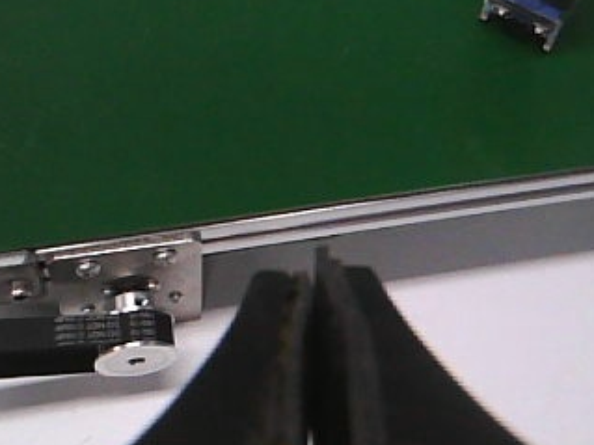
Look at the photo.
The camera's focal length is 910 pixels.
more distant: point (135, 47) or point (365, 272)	point (135, 47)
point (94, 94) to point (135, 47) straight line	2.4 centimetres
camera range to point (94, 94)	31.8 centimetres
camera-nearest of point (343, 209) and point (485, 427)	point (485, 427)
